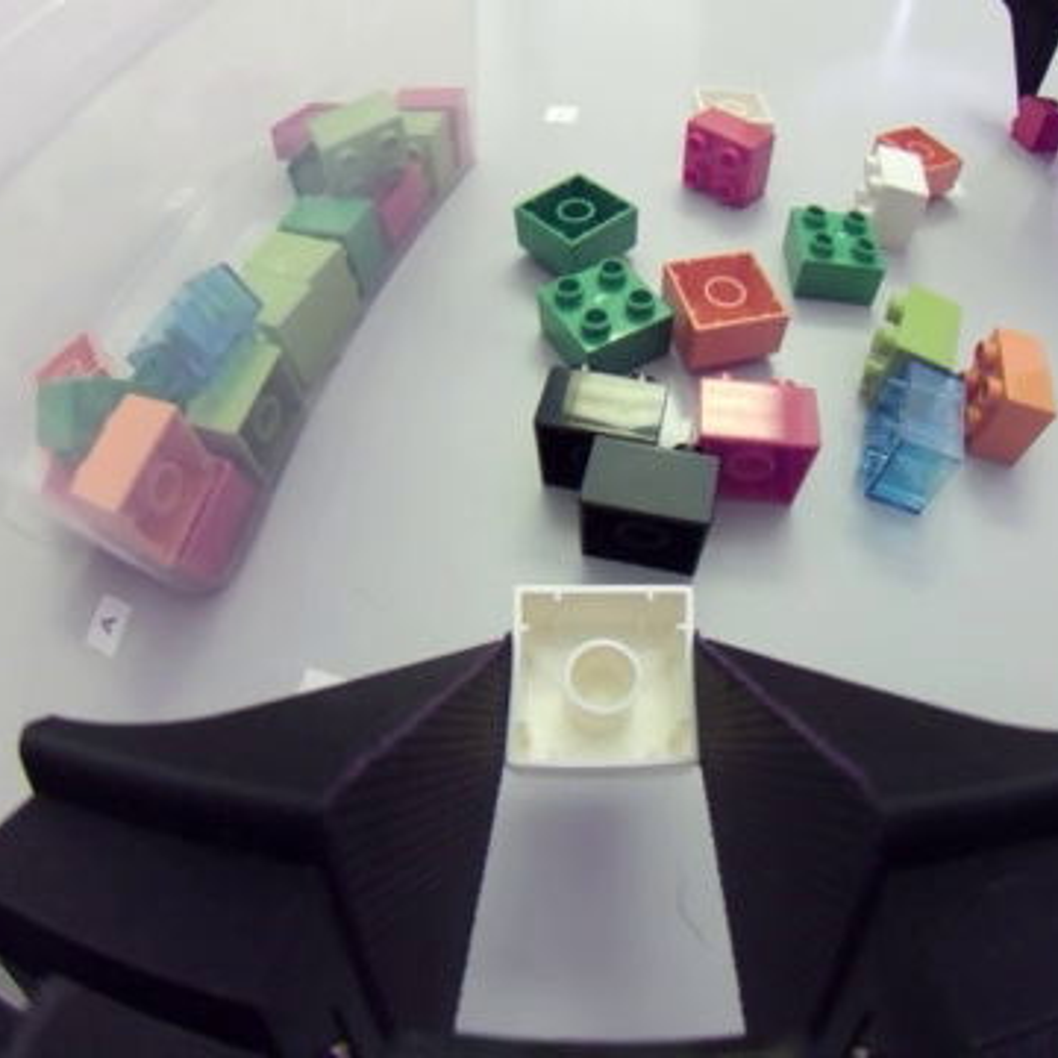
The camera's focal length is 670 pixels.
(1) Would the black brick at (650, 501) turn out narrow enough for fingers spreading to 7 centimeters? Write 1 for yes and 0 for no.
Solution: 1
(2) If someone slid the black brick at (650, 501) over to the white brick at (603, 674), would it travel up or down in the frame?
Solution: down
